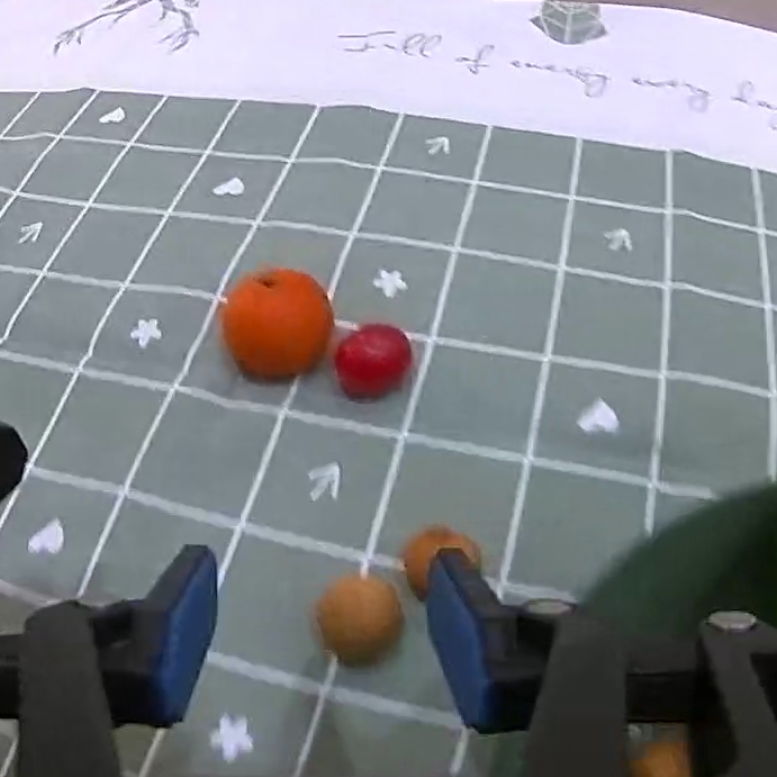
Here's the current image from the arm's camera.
<question>Compare the true physical dimensions of the orange at column 276, row 316 and the small red fruit at column 376, row 357. Which is smaller?</question>
<answer>small red fruit</answer>
<question>So if the orange at column 276, row 316 were to go to where the small red fruit at column 376, row 357 is, what's that move in the camera's left/right, up/down and forward/back? Give it in mm. Use signs: + is left and down and forward.</question>
<answer>[-38, 15, -3]</answer>
